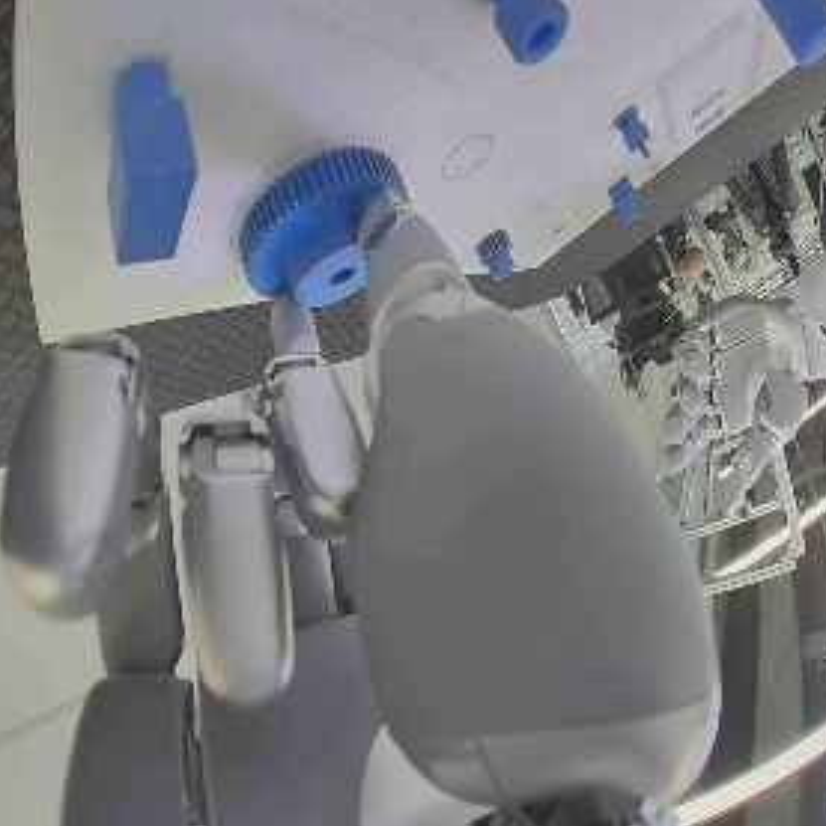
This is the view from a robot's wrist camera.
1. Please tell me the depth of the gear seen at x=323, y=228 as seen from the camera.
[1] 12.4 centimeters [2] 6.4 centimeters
[1] 12.4 centimeters
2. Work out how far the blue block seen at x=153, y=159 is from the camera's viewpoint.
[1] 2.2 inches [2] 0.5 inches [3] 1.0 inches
[1] 2.2 inches
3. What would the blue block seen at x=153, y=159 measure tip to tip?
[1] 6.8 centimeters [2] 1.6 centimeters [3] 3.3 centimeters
[3] 3.3 centimeters
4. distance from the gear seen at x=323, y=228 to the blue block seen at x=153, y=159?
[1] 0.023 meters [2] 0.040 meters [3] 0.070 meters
[3] 0.070 meters
